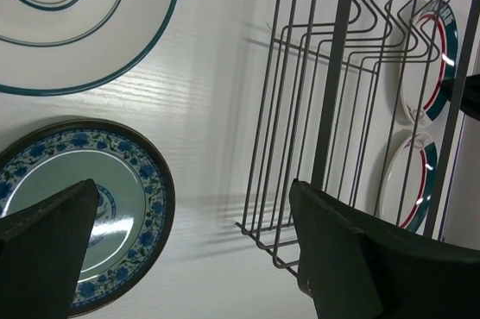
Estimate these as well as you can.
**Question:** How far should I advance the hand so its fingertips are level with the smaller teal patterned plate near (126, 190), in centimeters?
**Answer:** 7 cm

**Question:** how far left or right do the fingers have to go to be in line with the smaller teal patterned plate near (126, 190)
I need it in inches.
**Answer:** Left 2 in

